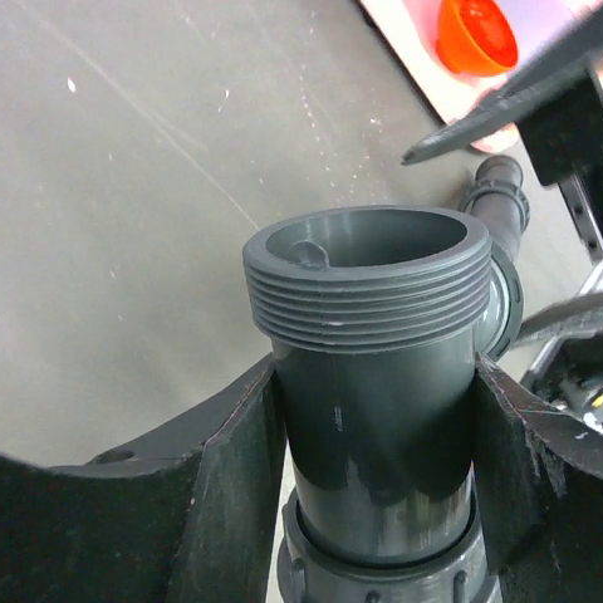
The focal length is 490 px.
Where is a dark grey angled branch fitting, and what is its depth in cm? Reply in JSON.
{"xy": [371, 295], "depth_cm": 9.2}
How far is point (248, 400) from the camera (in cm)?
10.5
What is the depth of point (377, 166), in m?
0.484
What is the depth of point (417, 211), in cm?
12.8
